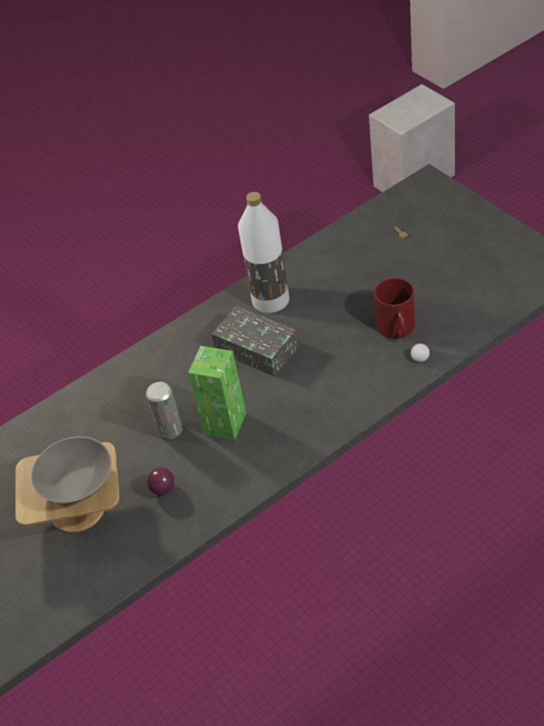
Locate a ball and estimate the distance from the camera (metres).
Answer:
[420,352], 2.381 metres

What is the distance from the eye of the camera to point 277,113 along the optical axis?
4483mm

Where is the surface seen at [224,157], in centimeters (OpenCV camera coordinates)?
(-18.7, -80.4, 433.0)

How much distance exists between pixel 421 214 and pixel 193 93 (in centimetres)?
218.4

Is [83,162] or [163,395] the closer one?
[163,395]

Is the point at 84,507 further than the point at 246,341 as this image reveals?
No

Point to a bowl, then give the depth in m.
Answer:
[71,469], 2.200 m

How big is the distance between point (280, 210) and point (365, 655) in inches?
71.16

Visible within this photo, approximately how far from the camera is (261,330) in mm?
2448

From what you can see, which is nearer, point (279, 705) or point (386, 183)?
point (279, 705)

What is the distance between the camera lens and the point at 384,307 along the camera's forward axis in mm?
2400

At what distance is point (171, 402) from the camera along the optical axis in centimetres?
227.2

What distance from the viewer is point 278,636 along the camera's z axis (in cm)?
291.7

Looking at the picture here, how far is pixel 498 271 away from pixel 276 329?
54.8 cm

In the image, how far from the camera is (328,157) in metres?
4.25

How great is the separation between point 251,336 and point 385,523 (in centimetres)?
91.9

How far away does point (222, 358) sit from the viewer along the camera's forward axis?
7.263 feet

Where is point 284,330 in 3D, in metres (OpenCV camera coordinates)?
(0.027, -0.073, 2.441)

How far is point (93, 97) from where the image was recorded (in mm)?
4721
